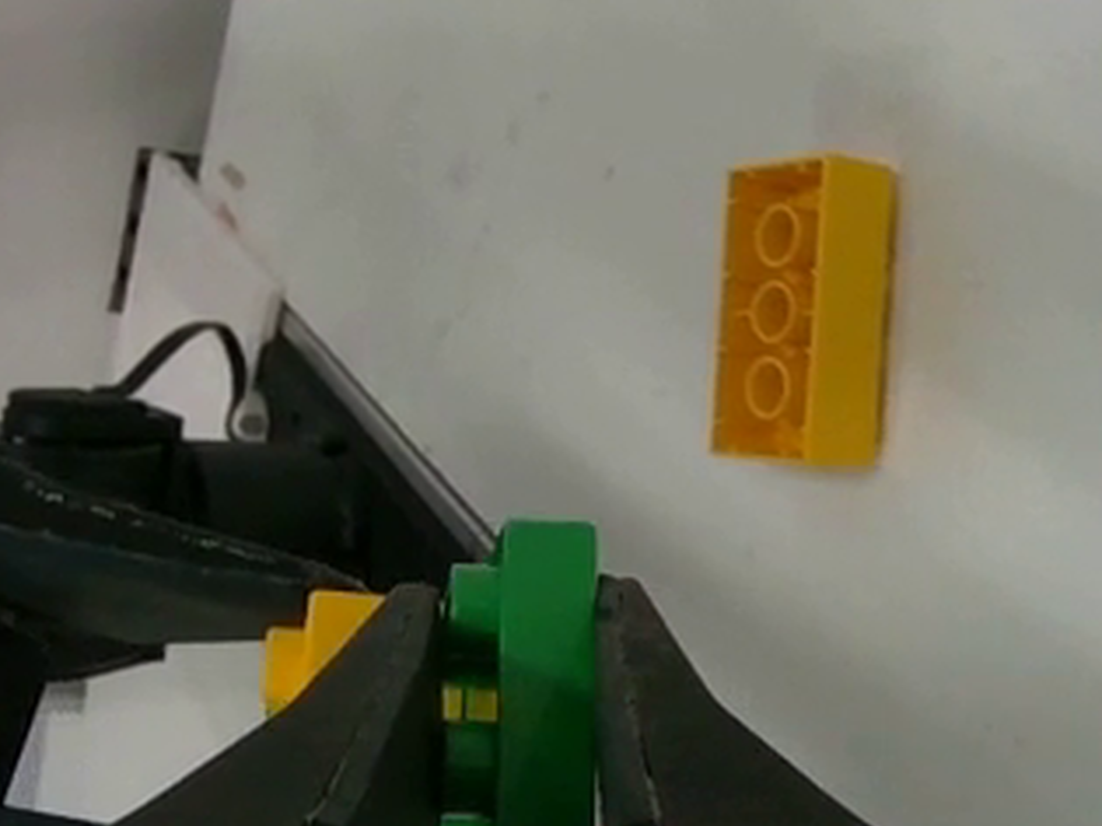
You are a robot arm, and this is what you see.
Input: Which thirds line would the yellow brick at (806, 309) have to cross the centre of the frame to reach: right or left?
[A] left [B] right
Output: A
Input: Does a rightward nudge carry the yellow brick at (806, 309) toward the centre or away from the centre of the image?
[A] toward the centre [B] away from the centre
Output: B
